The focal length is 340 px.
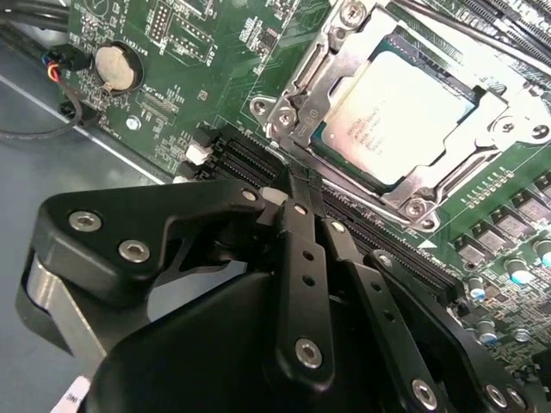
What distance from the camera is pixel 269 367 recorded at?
0.201 ft

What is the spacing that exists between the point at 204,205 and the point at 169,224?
1.5cm

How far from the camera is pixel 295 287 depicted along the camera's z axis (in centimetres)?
7.8

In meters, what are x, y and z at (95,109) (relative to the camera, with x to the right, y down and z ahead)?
(-0.094, -0.050, 0.178)

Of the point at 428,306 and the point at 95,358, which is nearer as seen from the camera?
the point at 95,358

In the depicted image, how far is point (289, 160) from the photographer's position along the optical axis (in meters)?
0.159

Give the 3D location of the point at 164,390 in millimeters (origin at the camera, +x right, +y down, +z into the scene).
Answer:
(-17, 29, 52)

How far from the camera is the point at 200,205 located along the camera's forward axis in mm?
94

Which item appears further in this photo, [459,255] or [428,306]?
[459,255]

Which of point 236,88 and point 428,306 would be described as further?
point 236,88

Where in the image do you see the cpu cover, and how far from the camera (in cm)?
[448, 168], 13.7 cm

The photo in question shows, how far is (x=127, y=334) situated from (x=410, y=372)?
0.056m

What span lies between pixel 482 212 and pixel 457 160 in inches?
1.22

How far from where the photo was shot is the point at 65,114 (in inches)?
6.81

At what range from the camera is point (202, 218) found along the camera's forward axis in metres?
0.093

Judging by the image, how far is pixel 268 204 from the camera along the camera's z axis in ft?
0.396

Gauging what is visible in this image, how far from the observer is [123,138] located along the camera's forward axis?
0.182 meters

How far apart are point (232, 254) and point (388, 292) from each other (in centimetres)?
4.8
